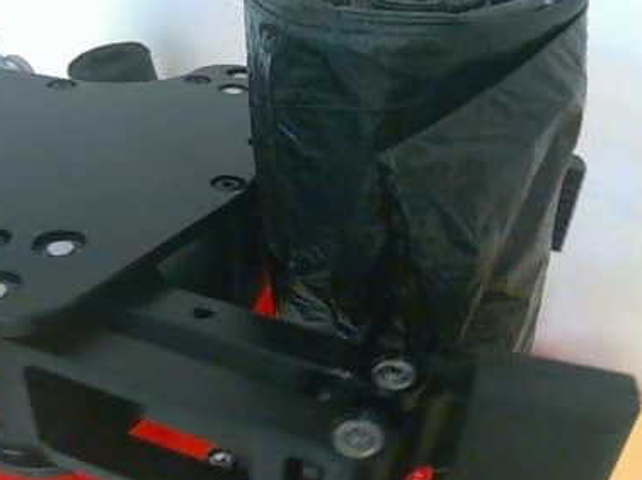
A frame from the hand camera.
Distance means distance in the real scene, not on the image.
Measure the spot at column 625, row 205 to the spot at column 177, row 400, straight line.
21 cm.
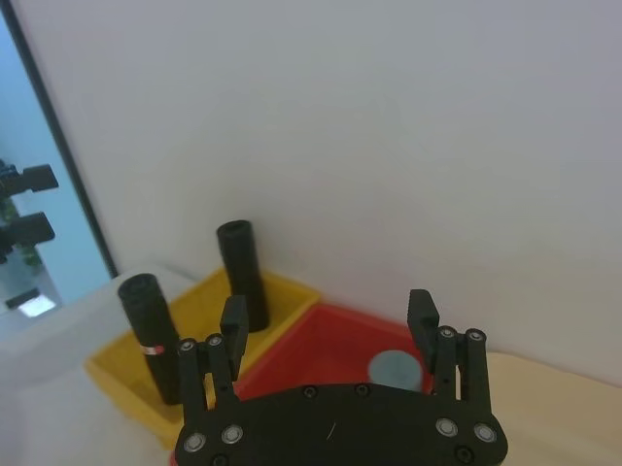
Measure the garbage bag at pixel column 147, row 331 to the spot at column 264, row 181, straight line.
22 cm.
